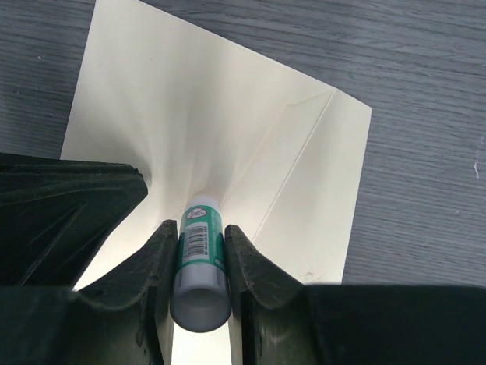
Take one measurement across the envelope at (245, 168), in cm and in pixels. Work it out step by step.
Physical size ≈ 14.7 cm
Edge pixels: (66, 137), (356, 188)
Size in the image = √((356 - 66)² + (188 - 137)²) = 294 px
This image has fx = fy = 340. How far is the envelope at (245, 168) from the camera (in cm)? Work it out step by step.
Depth = focal length · physical size / size in the image = 340 · 14.7 / 294 = 17.0 cm
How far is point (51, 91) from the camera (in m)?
0.159
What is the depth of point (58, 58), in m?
0.153
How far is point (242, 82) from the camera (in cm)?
15.1
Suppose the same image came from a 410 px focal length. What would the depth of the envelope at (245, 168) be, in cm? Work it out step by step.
Depth = focal length · physical size / size in the image = 410 · 14.7 / 294 = 20.5 cm
